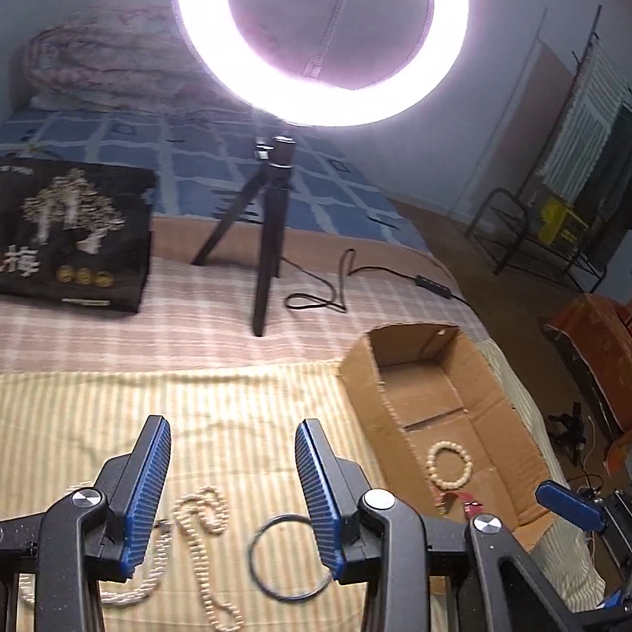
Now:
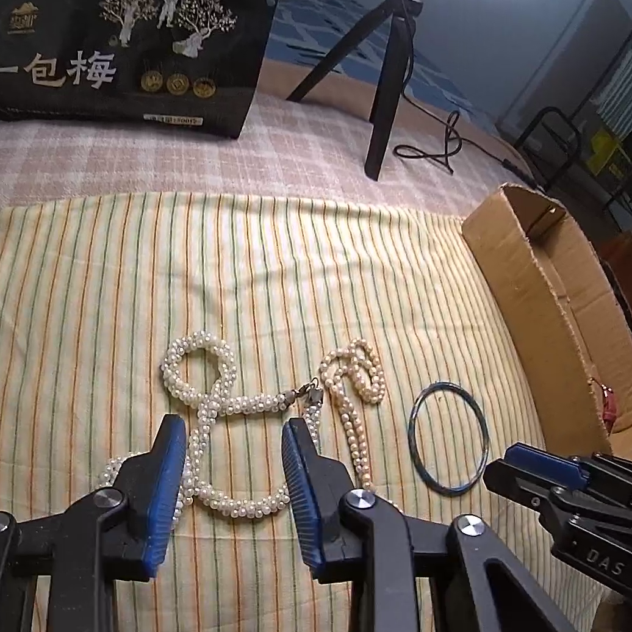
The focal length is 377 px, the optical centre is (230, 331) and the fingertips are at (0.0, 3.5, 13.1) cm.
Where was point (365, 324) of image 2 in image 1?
[217, 473]
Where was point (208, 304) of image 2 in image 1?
[95, 461]
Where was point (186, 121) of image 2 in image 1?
[95, 303]
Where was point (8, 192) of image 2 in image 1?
out of view
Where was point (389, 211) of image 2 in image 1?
[256, 372]
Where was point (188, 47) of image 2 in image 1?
[88, 245]
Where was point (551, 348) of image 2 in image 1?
[406, 475]
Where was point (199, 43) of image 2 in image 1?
[97, 242]
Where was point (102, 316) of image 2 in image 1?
[25, 466]
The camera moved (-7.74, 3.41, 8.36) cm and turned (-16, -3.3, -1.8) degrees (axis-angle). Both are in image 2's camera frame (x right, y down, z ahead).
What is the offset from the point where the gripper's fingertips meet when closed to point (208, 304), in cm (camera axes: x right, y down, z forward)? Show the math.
Same point in image 1: (95, 461)
Lens distortion: too large to triangulate
Depth ≈ 20.3 cm
Right of the camera = (x − centre x) × depth ÷ focal length = (208 − 230) × 20.3 ÷ 377 = -1.2 cm
Down from the camera = (y − centre y) × depth ÷ focal length = (304 − 331) × 20.3 ÷ 377 = -1.5 cm
From the fingertips = (right, down, depth) − fingertips = (-1.2, -1.5, 20.3) − (0.0, 3.5, 13.1) = (-1.2, -5.0, 7.2) cm
If I closed now, would that point be between the fingertips? no
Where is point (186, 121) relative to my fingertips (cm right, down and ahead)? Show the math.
Same point in image 1: (95, 303)
Lens distortion: large, but it mostly cancels out here
Without the rotation = (95, 303) rotated by (16, 3.3, 1.8) degrees = (114, 189)
Parallax in x = 114 − 186 = -72 px
Pixels from centre = 114 − 230 = -116 px
Depth = (focal length × move right − pixels from centre × move ahead) ÷ parallax = (377 × (-7.74) − (-116) × 8.36) ÷ (-72) = (-2917.98 − (-969.76)) ÷ (-72) = -1948.22 ÷ (-72) = 27.1 cm
Right of the camera ≈ -3.5 cm
Down from the camera ≈ -17.1 cm
From the fingertips = (right, down, depth) − fingertips = (-3.5, -17.1, 27.1) − (0.0, 3.5, 13.1) = (-3.5, -20.6, 14.0) cm
If I closed now, would that point be between the fingertips? no
